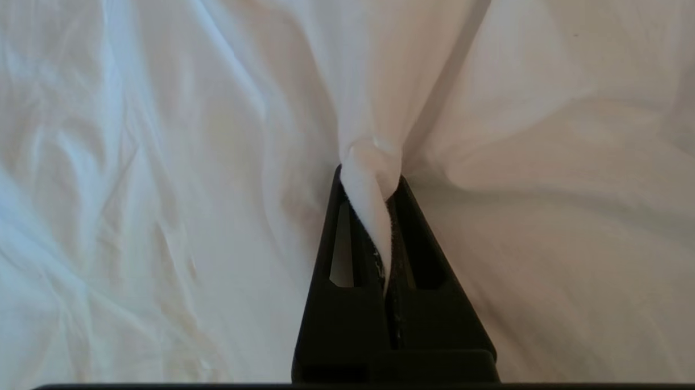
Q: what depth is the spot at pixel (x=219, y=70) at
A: 17.8 cm.
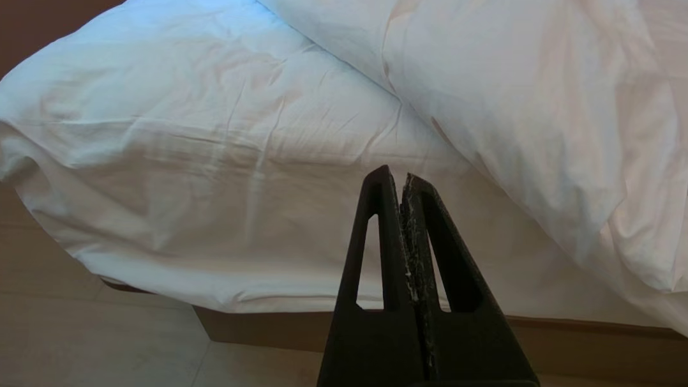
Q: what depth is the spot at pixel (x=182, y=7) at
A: 67.8 cm.
